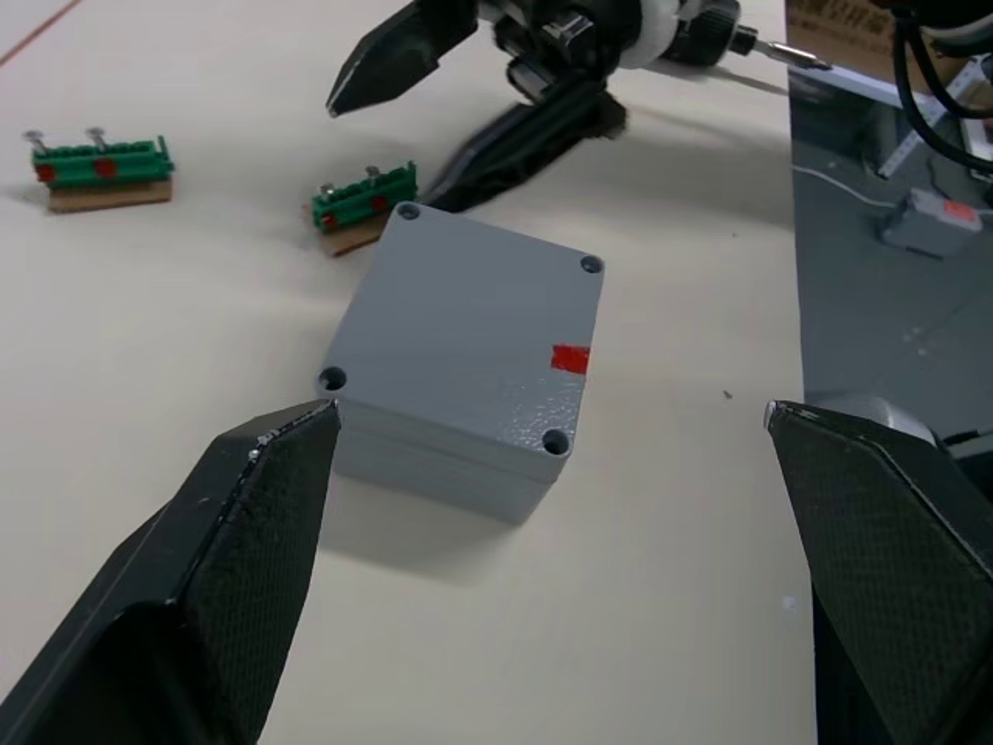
1. how wide the grey box seen at (x=453, y=368) is?
A) 15.1 cm B) 7.1 cm
B)
